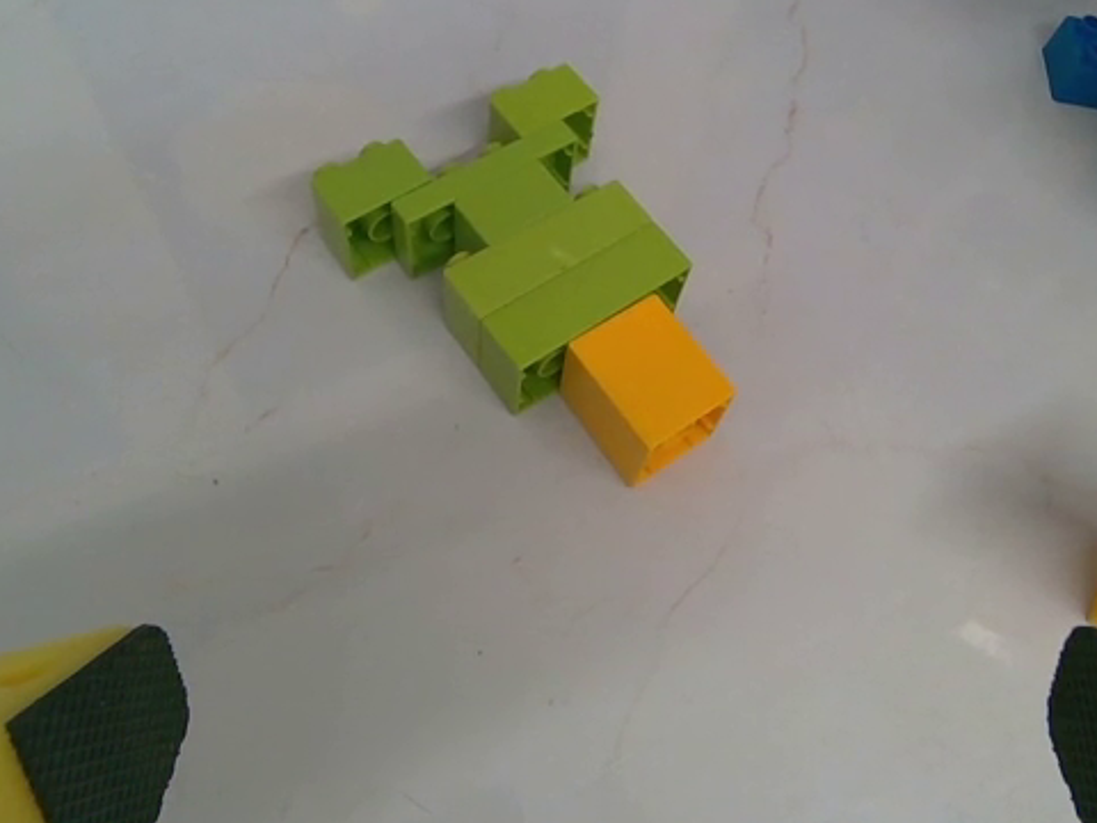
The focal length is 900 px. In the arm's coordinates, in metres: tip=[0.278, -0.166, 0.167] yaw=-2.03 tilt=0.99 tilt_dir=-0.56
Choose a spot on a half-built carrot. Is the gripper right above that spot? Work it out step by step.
Half-built carrot: pixel (533, 261)
Going straight down, the gripper lands at: (528, 791)
Gap right in the image ≈ -0.005 m
Gap up in the image ≈ 0.136 m
Image right, in the arm's axes = (cos(yaw), sin(yaw)) = (cos(-2.03), sin(-2.03)) = (-0.443, -0.896)
Image up, in the arm's axes = (-sin(yaw), cos(yaw)) = (0.896, -0.443)
Move = gap right × image right + gap up × image up = -0.005 × (-0.443, -0.896) + 0.136 × (0.896, -0.443) = (0.124, -0.056) m
New position = tip + move = (0.278, -0.166) + (0.124, -0.056) = (0.402, -0.222) m
Length of the move = √(0.124² + (-0.056)²) = 0.136 m
Lined up (within 0.02 m)? 0.136 ≥ 0.02, so no
